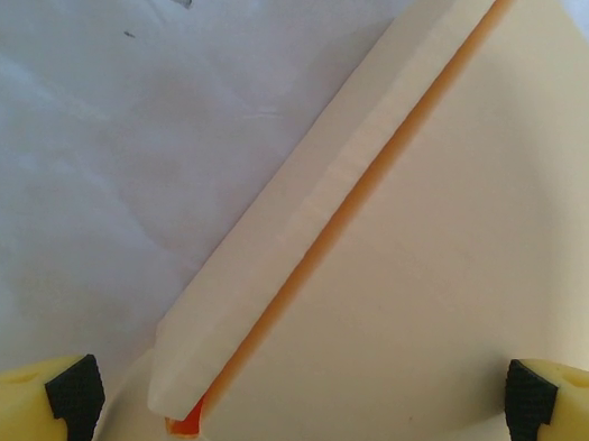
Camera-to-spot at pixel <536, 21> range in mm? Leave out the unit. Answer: 84
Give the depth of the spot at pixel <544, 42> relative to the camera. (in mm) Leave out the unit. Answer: 86
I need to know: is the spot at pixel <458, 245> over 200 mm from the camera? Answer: no
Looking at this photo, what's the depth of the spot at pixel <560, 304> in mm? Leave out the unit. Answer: 99
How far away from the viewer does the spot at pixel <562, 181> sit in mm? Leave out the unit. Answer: 93
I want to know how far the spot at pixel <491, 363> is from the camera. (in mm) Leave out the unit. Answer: 100
